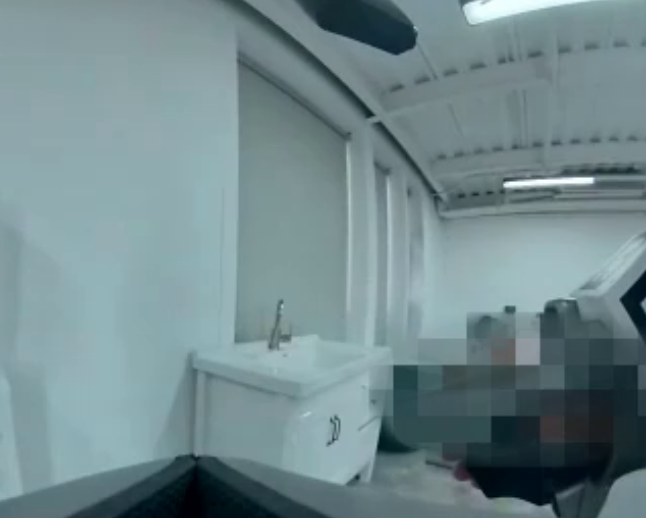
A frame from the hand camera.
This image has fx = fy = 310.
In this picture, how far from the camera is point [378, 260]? 360.1 cm
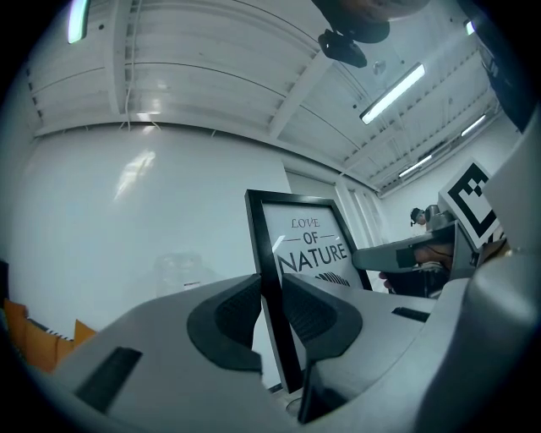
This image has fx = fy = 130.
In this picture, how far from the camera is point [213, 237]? 103.4 cm
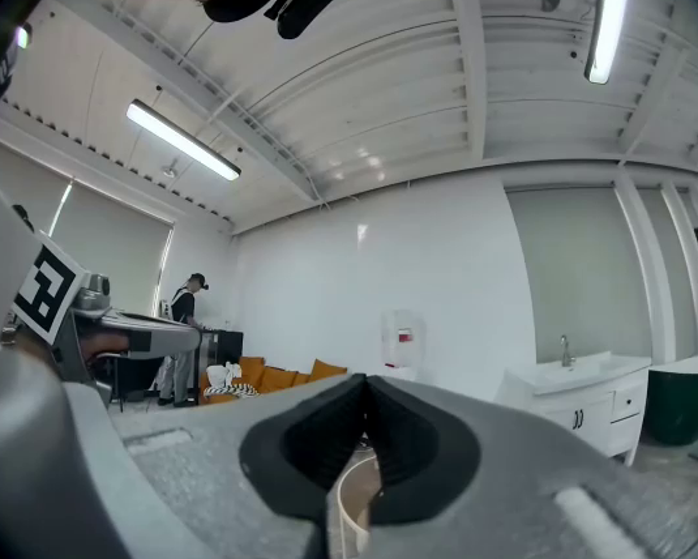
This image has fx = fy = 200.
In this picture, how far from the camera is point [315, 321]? 216.1 cm
